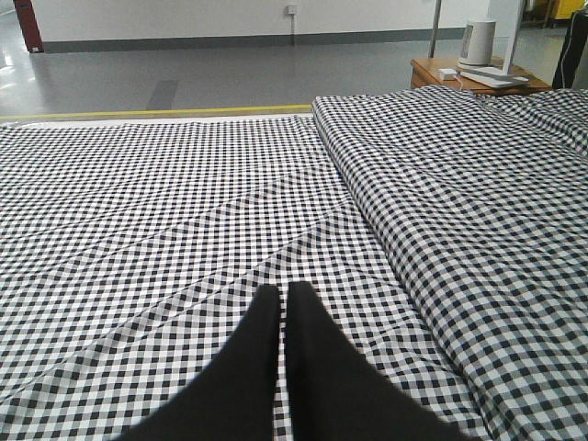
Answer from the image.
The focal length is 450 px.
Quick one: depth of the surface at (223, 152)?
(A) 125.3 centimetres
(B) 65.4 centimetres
A

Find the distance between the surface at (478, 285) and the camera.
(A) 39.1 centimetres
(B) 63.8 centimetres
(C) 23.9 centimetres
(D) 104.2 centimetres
B

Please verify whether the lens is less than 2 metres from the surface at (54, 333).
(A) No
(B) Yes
B

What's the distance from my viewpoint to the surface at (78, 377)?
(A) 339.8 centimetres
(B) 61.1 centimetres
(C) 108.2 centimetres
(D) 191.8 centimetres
B

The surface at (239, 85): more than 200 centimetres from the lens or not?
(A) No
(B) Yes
B

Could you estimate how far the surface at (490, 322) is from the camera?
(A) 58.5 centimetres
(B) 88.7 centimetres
A

